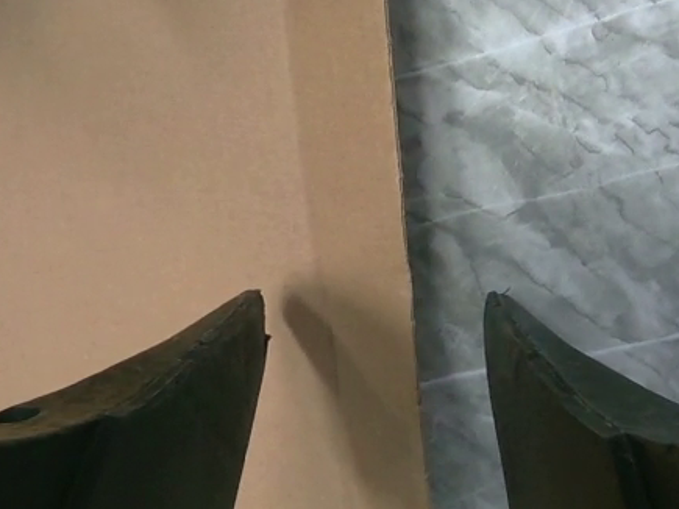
i need the depth for pixel 556,64
A) 1.3 in
B) 2.6 in
C) 5.1 in
Answer: C
What's the distance to pixel 548,458 from the camera position?
A) 2.3 in
B) 3.3 in
C) 4.8 in
D) 7.1 in
Answer: B
How long would a straight line from pixel 556,64 to pixel 167,66 be?
A) 8.1 in
B) 3.8 in
Answer: B
Pick the nearer of pixel 167,66 and pixel 80,462.
A) pixel 167,66
B) pixel 80,462
Answer: B
Looking at this photo, what's the depth of pixel 397,395?
A) 10.9 in
B) 6.2 in
Answer: B
Can you tell me whether pixel 501,408 or pixel 172,372 is closer to the camera?
A) pixel 172,372
B) pixel 501,408
Answer: A
